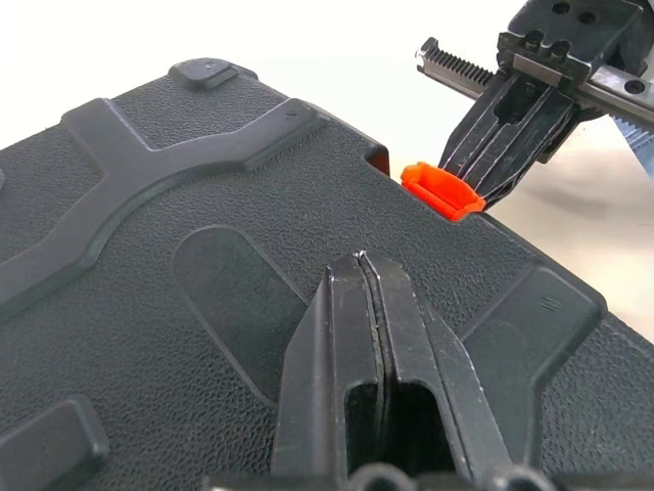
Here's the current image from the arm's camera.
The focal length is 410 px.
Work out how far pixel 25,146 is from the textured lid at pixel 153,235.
about 6.7cm

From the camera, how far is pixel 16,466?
about 8.1cm

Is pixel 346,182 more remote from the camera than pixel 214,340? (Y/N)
Y

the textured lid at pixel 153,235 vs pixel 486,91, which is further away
pixel 486,91

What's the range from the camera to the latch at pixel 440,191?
about 13.1cm

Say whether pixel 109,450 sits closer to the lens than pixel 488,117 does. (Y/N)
Y

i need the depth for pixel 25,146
about 13.6cm

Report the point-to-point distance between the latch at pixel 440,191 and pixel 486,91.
about 5.1cm

